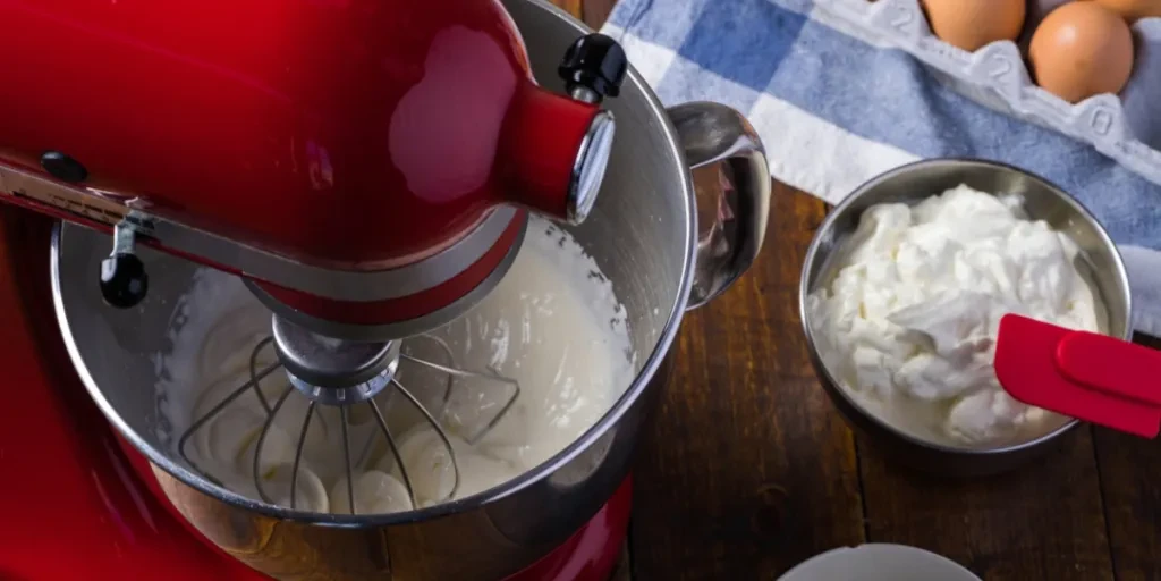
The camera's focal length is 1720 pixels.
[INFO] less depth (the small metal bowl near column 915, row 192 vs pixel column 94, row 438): pixel column 94, row 438
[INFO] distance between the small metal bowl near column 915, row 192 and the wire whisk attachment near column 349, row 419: 23.9cm
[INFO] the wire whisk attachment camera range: 60.1cm
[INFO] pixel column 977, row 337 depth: 62.0cm
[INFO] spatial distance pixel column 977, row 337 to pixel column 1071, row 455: 7.2cm
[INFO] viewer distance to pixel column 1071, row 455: 65.4cm
